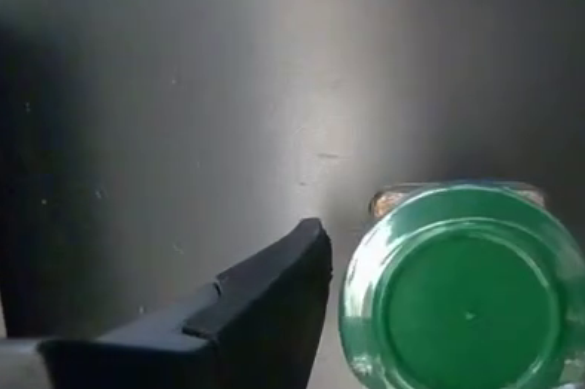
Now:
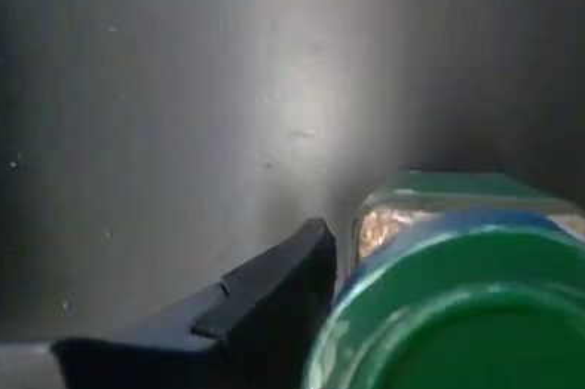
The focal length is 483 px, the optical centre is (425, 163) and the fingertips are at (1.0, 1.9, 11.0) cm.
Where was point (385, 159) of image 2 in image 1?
[400, 173]
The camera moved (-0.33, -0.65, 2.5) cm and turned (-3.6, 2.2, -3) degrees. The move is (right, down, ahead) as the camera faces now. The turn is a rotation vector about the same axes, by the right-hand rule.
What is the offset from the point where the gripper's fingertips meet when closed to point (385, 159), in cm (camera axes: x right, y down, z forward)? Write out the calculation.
Same point in image 1: (400, 173)
Lens distortion: small
Corrected for the turn = (400, 173) rotated by (3.6, -2.2, 3) degrees = (382, 141)
Shift in y = 141 - 159 = -18 px
Pixels from centre = 141 - 163 = -22 px
Depth = (focal length * move down - pixels from centre * move ahead) / shift = (483 * (-0.65) - (-22) * 2.5) / (-18) = (-313.95 - (-55)) / (-18) = -258.95 / (-18) = 14.4 cm
Right of the camera = (x - centre x) * depth / focal length = (385 - 425) * 14.4 / 483 = -1.2 cm
Down from the camera = (y - centre y) * depth / focal length = (159 - 163) * 14.4 / 483 = -0.1 cm
Offset = (right, down, depth) - fingertips = (-1.2, -0.1, 14.4) - (1.0, 1.9, 11.0) = (-2.2, -2.0, 3.4) cm
Between the fingers? no
